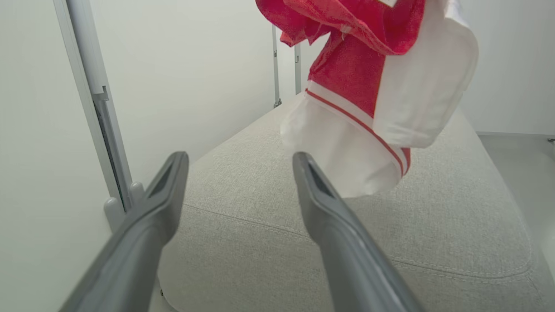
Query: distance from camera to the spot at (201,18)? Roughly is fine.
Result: about 864 millimeters
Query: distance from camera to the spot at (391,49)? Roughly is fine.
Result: about 208 millimeters
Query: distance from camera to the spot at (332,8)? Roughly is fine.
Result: about 194 millimeters
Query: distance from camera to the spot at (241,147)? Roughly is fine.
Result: about 565 millimeters
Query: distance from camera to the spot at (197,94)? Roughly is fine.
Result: about 903 millimeters
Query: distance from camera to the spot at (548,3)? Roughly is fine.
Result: about 1115 millimeters
